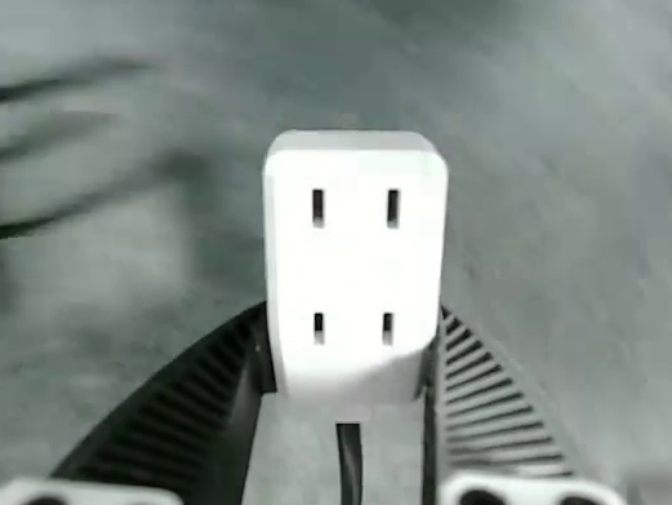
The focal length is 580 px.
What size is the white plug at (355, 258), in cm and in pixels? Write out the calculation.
Real size ≈ 5.5 cm
Endpoints: (355, 131), (355, 407)
Apparent size = 407 - 131 = 276 px
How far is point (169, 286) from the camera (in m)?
0.158
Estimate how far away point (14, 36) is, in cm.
13.8
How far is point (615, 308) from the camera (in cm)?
15.2
